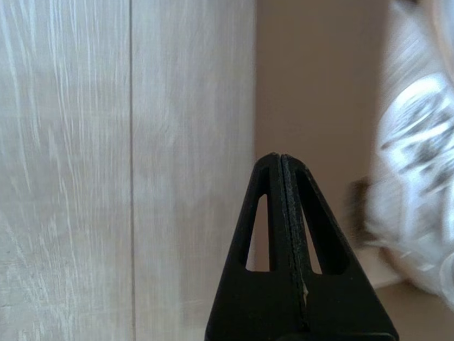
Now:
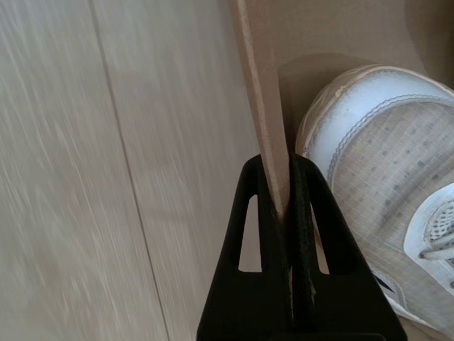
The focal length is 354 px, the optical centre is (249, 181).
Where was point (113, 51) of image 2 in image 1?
[147, 48]
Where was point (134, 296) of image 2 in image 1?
[108, 335]
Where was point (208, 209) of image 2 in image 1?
[215, 230]
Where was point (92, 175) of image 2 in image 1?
[86, 186]
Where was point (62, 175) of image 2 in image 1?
[45, 183]
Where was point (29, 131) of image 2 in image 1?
[9, 123]
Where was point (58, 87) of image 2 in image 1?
[68, 75]
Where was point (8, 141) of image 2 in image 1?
out of view
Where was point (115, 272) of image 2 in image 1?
[90, 306]
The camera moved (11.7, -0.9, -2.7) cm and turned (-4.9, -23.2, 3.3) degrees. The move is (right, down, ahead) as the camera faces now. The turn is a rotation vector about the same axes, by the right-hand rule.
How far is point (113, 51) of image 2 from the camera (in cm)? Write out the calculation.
Same point in image 1: (147, 48)
Lens distortion: small
Without the rotation = (147, 48) rotated by (4.9, 23.2, -3.3) degrees = (284, 20)
Disparity in x = 284 - 113 = 171 px
Pixels from centre = 284 - 249 = 35 px
Depth = (focal length × move right - pixels from centre × move ahead) / disparity = (354 × 11.7 - 35 × (-2.7)) / 171 = (4141.8 - (-94.5)) / 171 = 4236.3 / 171 = 24.8 cm
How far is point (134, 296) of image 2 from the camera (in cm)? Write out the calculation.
Same point in image 1: (108, 335)
Lens distortion: small
Without the rotation = (108, 335) rotated by (4.9, 23.2, -3.3) degrees = (267, 294)
Disparity in x = 267 - 134 = 133 px
Pixels from centre = 267 - 249 = 18 px
Depth = (focal length × move right - pixels from centre × move ahead) / disparity = (354 × 11.7 - 18 × (-2.7)) / 133 = (4141.8 - (-48.6)) / 133 = 4190.4 / 133 = 31.5 cm
